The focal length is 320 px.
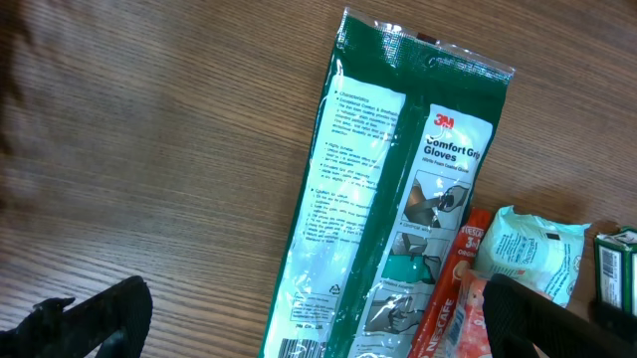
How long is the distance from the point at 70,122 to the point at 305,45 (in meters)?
0.17

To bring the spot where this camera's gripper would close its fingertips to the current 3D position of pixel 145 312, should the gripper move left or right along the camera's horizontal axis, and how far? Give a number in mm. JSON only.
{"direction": "left", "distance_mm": 47}

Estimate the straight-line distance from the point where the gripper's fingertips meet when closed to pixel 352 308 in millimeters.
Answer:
169

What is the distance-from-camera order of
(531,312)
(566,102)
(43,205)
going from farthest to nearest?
(566,102), (43,205), (531,312)

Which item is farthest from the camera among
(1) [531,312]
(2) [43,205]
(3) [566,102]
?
(3) [566,102]

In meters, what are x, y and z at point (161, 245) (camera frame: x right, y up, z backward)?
(-0.116, -0.048, -0.235)

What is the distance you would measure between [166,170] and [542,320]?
22.6cm

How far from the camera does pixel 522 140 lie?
0.851 feet

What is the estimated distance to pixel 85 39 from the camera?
0.21 meters

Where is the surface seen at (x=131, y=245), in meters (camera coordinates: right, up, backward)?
(-0.136, -0.047, -0.232)

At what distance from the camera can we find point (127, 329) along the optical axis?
0.08 meters

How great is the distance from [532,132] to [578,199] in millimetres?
77

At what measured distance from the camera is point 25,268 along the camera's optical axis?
0.23 metres

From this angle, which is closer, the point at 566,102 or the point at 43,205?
the point at 43,205

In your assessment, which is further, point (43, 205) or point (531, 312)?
point (43, 205)

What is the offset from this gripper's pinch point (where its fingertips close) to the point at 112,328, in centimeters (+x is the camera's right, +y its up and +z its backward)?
(-4.7, -0.1, 2.0)

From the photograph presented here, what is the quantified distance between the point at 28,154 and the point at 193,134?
10.8cm

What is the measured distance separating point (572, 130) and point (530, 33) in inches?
3.47

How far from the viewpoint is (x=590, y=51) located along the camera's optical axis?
25.4cm

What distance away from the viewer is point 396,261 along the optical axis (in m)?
0.24

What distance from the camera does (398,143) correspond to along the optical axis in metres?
0.23

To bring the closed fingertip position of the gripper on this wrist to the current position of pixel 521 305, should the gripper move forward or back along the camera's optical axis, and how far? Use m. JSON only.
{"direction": "back", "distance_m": 0.019}

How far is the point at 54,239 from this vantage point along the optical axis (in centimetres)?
22.5

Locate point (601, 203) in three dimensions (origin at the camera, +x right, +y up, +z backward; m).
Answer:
(0.246, -0.020, -0.279)

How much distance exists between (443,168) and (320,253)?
10.9 cm

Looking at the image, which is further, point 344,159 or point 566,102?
point 566,102

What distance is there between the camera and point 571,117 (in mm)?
262
